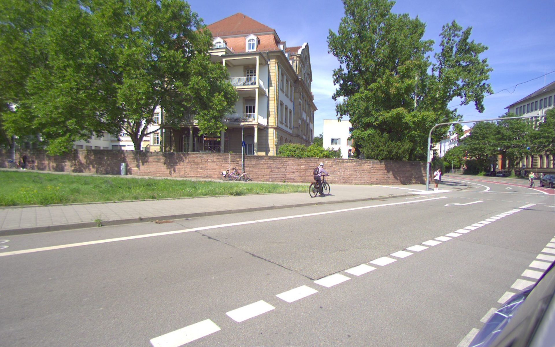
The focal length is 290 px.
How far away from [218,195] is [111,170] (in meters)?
20.5

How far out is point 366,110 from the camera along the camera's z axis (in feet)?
95.2

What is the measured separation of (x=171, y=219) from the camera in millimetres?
8335

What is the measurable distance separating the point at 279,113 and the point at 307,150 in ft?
47.1

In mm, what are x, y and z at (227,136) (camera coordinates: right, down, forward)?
(-5957, -4255, 37277)

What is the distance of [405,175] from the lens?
1126 inches

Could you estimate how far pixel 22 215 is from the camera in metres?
7.58

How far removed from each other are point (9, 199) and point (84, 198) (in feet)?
6.23

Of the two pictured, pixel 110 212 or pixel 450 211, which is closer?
pixel 110 212

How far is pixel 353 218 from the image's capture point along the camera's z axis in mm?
9058

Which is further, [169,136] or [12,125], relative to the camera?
[169,136]

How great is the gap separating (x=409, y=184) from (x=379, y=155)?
4954 millimetres

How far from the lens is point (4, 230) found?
6225 mm

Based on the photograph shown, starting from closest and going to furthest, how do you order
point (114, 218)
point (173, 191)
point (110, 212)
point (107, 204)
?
point (114, 218), point (110, 212), point (107, 204), point (173, 191)

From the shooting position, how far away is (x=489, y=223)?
846 cm

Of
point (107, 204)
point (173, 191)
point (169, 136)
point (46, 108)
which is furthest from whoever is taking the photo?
point (169, 136)

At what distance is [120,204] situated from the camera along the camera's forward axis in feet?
31.9

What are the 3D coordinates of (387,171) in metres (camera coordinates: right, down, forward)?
(10.85, 0.12, 27.38)

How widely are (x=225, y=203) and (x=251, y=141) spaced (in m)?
27.6

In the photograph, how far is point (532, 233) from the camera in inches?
286

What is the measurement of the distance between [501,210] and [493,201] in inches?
166

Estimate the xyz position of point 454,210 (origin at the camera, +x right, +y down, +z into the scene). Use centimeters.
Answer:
(717, 152, 1136)

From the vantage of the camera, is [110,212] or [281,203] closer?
[110,212]
